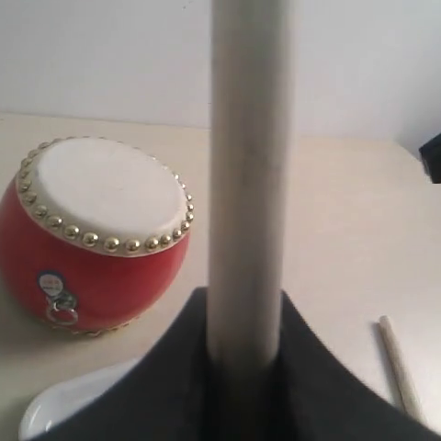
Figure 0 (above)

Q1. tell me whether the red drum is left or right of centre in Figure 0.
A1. left

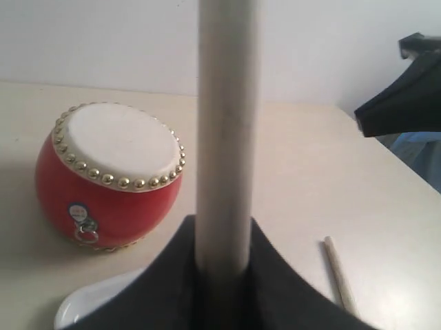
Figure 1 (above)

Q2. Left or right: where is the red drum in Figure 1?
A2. left

